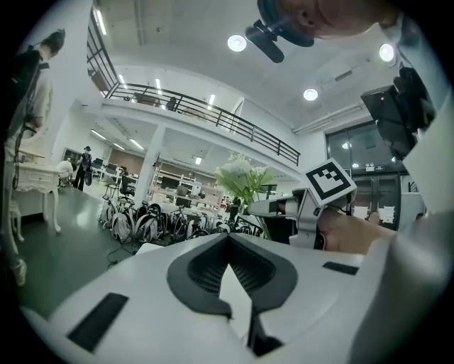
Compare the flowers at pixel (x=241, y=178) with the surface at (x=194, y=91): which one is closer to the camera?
The flowers at pixel (x=241, y=178).
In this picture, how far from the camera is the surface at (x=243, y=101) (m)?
~3.64 m.
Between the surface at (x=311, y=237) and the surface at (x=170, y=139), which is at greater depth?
The surface at (x=170, y=139).
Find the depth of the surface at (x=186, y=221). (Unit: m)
~1.83 m.
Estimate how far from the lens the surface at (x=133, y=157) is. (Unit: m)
~5.86 m.
